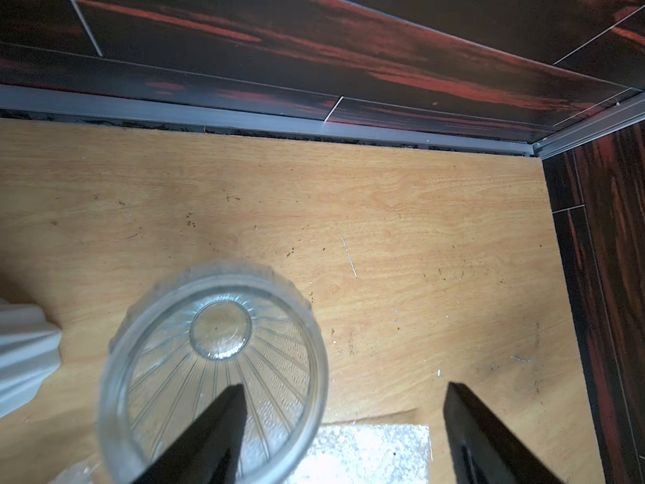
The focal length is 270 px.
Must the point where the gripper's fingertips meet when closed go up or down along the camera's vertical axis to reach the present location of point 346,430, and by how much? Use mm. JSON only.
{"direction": "down", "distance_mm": 158}

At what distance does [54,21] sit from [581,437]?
2.992ft

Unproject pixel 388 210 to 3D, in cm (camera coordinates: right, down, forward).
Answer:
(9.8, -4.3, 39.3)

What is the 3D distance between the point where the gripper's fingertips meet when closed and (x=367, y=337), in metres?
0.268

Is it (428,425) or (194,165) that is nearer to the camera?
(194,165)

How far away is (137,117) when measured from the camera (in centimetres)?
28.5

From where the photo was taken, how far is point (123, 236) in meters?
0.264

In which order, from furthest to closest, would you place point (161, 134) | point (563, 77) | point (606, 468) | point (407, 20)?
point (606, 468), point (563, 77), point (161, 134), point (407, 20)

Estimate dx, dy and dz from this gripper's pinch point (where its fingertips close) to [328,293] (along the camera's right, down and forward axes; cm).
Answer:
(0.4, 1.0, 24.2)

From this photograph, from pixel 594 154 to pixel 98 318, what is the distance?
0.791m

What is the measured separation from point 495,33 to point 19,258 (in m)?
0.465

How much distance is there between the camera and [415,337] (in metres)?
0.379

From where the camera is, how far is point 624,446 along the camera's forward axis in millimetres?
495

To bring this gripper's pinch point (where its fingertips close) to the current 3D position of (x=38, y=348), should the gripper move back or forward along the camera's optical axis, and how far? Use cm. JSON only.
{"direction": "forward", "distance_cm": 12.0}

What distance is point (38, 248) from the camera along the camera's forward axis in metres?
0.239

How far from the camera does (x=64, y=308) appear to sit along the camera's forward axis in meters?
0.240

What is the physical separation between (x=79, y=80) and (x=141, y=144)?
63mm

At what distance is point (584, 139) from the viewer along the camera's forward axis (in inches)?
19.53

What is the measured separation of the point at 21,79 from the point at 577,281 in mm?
868

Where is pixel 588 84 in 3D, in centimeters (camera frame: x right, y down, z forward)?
(38.4, -21.2, 37.0)

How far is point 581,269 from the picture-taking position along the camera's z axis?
0.529m

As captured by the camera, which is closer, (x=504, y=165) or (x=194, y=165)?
(x=194, y=165)

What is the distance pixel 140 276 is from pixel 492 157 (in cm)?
58.9

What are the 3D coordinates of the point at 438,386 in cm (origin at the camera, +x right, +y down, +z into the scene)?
(16.9, 19.6, 38.3)

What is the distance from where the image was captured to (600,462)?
0.515 m

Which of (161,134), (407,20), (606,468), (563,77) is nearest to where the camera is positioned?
(407,20)

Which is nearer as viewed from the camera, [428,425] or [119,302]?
[119,302]
